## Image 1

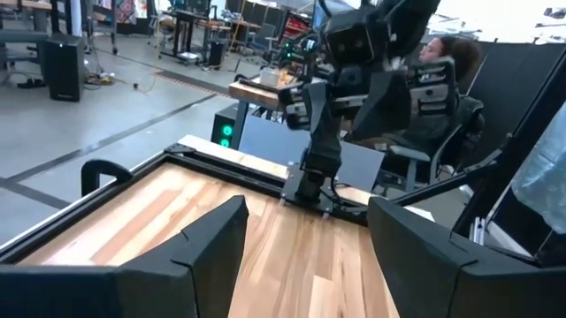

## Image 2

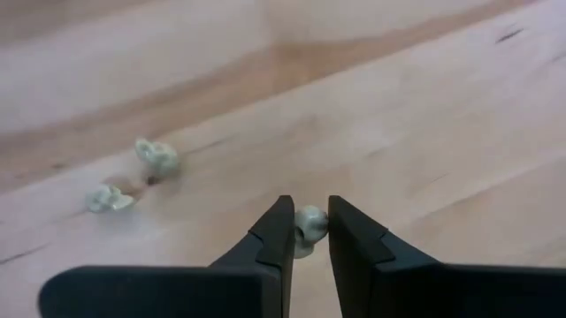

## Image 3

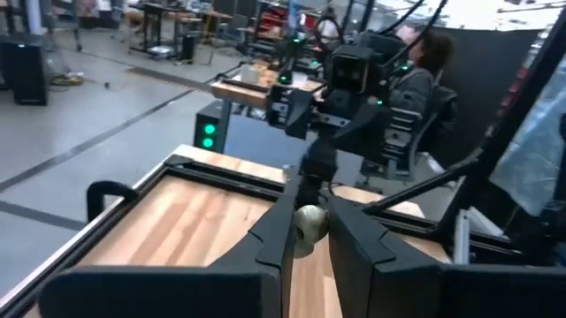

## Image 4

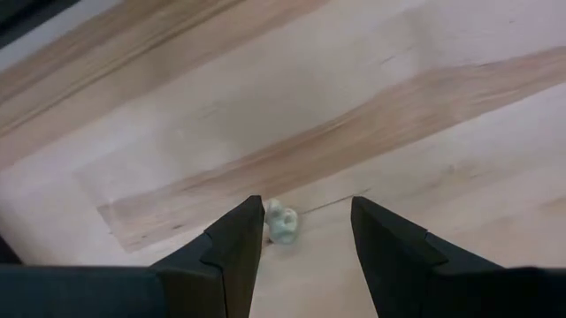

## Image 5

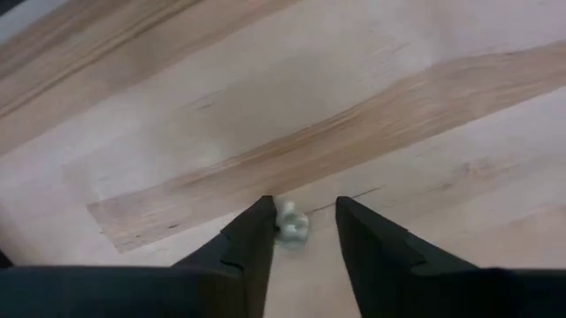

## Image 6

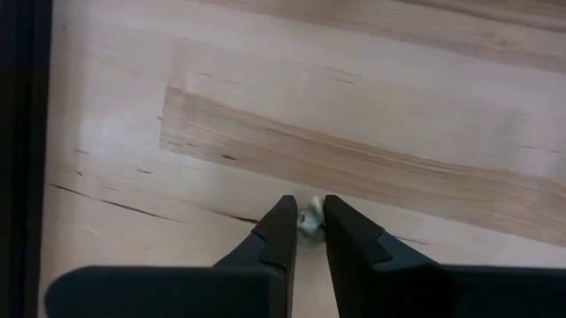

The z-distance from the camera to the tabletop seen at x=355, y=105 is 10 centimeters.
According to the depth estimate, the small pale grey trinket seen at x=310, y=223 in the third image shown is 10 centimeters from the camera.
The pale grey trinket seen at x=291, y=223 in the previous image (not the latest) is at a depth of 10 centimeters.
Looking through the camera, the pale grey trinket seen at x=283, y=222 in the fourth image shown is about 11 centimeters away.
